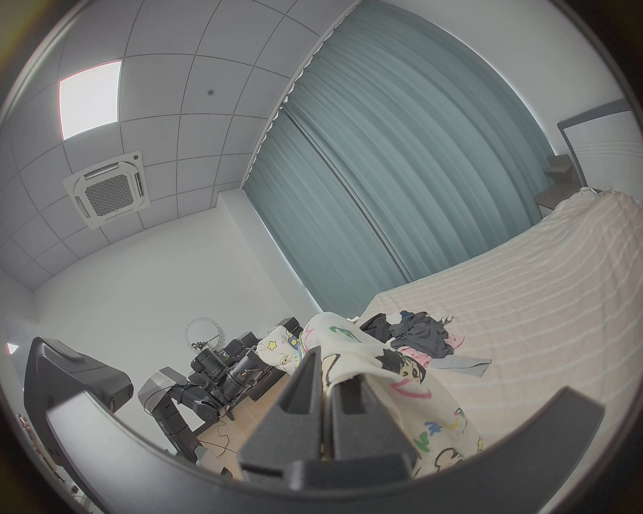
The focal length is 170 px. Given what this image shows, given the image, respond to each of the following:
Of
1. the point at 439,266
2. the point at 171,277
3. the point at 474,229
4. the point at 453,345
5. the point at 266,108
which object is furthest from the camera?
the point at 171,277

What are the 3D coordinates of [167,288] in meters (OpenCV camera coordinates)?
(-2.187, 0.448, 1.942)

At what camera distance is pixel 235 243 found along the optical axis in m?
2.80

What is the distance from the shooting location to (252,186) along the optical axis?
107.03 inches

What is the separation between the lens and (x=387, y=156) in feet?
4.42

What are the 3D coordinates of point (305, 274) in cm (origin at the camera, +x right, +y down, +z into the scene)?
(-25.3, 27.6, 272.5)

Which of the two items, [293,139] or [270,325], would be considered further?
[270,325]

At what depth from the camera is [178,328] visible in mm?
1825

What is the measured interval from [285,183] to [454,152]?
1946 millimetres

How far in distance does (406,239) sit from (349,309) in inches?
52.99

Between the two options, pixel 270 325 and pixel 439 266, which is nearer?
pixel 439 266

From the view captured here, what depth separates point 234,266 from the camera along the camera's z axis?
2.66 meters

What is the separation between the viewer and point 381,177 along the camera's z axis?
1455 mm

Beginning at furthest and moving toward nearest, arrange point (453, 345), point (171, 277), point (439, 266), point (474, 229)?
1. point (171, 277)
2. point (439, 266)
3. point (474, 229)
4. point (453, 345)

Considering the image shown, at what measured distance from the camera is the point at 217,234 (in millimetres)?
2698

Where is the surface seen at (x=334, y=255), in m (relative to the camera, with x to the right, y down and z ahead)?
(0.166, -0.020, 2.194)

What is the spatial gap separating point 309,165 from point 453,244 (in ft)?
5.62

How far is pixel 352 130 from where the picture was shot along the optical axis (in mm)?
1423

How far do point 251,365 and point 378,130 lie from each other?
5.863ft

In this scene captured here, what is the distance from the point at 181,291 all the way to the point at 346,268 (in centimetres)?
235.9

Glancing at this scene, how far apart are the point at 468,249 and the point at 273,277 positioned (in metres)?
2.47

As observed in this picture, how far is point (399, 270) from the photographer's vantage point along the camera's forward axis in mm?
1702

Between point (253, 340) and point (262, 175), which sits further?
point (262, 175)
